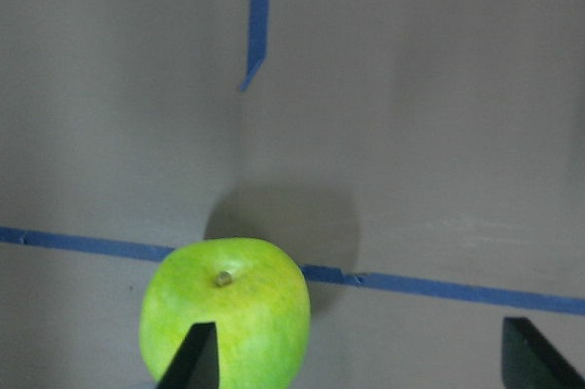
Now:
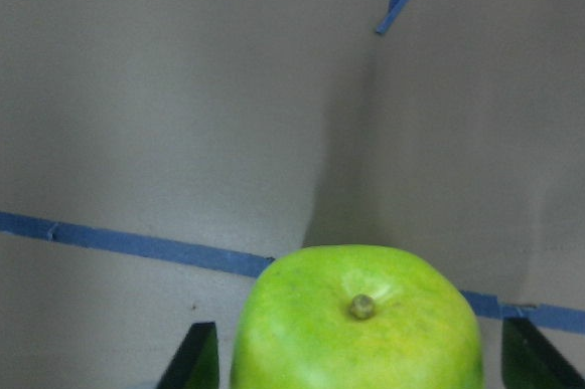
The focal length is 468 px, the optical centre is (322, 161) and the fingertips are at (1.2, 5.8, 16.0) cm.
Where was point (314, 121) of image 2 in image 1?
[202, 152]
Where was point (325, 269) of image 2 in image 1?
[203, 255]
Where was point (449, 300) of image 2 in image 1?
[280, 271]
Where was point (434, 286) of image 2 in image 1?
[272, 264]
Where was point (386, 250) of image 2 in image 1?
[249, 241]
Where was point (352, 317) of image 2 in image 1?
[215, 285]
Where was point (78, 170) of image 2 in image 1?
[39, 192]
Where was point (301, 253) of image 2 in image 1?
[190, 245]
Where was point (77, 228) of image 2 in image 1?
[41, 234]
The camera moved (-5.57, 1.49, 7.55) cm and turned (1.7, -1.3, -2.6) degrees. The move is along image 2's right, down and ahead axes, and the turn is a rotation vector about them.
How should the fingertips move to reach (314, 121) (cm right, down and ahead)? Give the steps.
Same point in image 1: (202, 152)
Lens distortion: small
With the camera's turn undone = (202, 152) rotated by (-1.7, 1.3, 2.6) degrees = (213, 161)
Shift in x = 213 - 314 = -101 px
Pixels from centre = 213 - 322 = -109 px
Depth = (focal length * move right - pixels from centre * move ahead) / shift = (468 * (-5.57) - (-109) * 7.55) / (-101) = (-2606.76 - (-822.95)) / (-101) = -1783.81 / (-101) = 17.7 cm
Right of the camera = (x - centre x) * depth / focal length = (314 - 322) * 17.7 / 468 = -0.3 cm
Down from the camera = (y - centre y) * depth / focal length = (121 - 161) * 17.7 / 468 = -1.5 cm
From the fingertips = (right, down, depth) - fingertips = (-0.3, -1.5, 17.7) - (1.2, 5.8, 16.0) = (-1.5, -7.3, 1.7) cm
If I closed now, would that point be between the fingertips? no
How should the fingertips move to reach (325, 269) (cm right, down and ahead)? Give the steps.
Same point in image 1: (203, 255)
Lens distortion: small
With the camera's turn undone = (203, 255) rotated by (-1.7, 1.3, 2.6) degrees = (209, 264)
Shift in x = 209 - 325 = -116 px
Pixels from centre = 209 - 322 = -113 px
Depth = (focal length * move right - pixels from centre * move ahead) / shift = (468 * (-5.57) - (-113) * 7.55) / (-116) = (-2606.76 - (-853.15)) / (-116) = -1753.61 / (-116) = 15.1 cm
Right of the camera = (x - centre x) * depth / focal length = (325 - 322) * 15.1 / 468 = 0.1 cm
Down from the camera = (y - centre y) * depth / focal length = (269 - 161) * 15.1 / 468 = 3.5 cm
From the fingertips = (right, down, depth) - fingertips = (0.1, 3.5, 15.1) - (1.2, 5.8, 16.0) = (-1.1, -2.3, -0.9) cm
If I closed now, would that point be between the fingertips? no
